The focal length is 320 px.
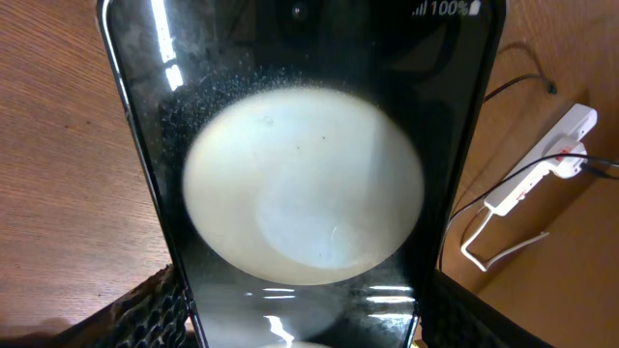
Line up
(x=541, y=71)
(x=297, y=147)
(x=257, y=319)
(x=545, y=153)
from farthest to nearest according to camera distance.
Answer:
(x=545, y=153) → (x=541, y=71) → (x=257, y=319) → (x=297, y=147)

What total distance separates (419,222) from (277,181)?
38 millimetres

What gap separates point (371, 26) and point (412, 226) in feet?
0.160

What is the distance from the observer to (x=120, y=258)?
26.4cm

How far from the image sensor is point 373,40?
0.061 meters

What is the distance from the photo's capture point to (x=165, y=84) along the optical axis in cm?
6.4

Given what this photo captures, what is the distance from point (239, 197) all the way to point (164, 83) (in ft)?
0.098

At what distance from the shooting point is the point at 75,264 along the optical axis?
0.248 metres

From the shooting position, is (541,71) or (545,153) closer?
(541,71)

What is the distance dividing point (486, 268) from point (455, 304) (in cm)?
77.6

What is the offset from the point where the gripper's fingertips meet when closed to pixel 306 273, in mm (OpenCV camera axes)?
(0, -7, -9)

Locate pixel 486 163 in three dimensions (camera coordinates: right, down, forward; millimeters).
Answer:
(259, -16, 459)

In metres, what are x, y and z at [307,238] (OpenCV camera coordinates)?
(-0.001, 0.016, 0.081)

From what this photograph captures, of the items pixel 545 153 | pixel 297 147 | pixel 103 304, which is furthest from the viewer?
pixel 545 153

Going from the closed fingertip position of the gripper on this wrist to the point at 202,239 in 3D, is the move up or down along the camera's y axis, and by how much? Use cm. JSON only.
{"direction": "up", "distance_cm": 1.7}

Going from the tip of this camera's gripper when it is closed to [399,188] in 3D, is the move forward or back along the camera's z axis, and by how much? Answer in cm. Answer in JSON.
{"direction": "back", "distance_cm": 2.0}

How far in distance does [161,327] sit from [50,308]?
0.881 ft

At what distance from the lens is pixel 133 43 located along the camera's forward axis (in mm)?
61

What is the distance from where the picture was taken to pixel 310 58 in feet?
0.207

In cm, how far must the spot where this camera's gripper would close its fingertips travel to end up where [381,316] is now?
2.5

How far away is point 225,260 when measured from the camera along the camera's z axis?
8.4 centimetres

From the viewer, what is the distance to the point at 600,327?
2.201 feet

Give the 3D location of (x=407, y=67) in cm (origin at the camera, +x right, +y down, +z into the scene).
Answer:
(2.0, -2.1, 6.3)

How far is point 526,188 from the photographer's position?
1.695ft

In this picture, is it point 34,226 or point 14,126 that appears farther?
point 34,226

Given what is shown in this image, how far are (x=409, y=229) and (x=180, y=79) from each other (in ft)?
0.211

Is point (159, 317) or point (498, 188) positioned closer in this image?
point (159, 317)
